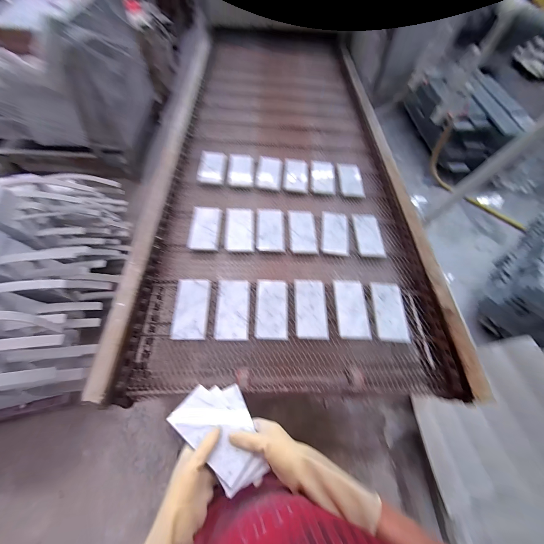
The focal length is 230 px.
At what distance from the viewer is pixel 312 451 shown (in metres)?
0.382

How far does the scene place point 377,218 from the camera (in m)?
0.806

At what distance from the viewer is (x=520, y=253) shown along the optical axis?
1.699m

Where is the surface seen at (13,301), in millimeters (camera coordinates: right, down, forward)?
(-948, 107, 843)

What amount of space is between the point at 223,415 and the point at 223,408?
12 millimetres

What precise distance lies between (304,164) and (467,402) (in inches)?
35.43

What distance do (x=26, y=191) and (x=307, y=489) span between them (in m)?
1.507

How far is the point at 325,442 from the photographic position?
3.619ft

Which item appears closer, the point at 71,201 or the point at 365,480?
the point at 365,480

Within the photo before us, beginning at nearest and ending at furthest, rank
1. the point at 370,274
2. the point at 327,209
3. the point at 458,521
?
the point at 370,274 < the point at 327,209 < the point at 458,521

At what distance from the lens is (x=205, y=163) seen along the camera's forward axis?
84.4cm

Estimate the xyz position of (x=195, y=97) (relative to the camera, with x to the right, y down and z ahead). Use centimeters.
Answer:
(-36.7, -84.3, 110.8)

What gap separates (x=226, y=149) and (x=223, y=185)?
198mm

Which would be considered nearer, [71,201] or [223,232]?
[223,232]

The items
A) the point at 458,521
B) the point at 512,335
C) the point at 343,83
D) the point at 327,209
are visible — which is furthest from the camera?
the point at 512,335

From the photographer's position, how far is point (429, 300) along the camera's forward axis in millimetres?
667

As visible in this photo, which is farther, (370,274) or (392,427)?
(392,427)

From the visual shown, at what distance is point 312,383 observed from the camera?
0.534m

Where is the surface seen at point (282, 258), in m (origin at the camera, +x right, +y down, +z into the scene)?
(0.031, -0.040, 0.686)

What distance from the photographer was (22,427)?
1.129 meters

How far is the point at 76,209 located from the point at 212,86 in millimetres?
925

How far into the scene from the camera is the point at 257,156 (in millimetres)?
897

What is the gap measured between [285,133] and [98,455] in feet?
5.547
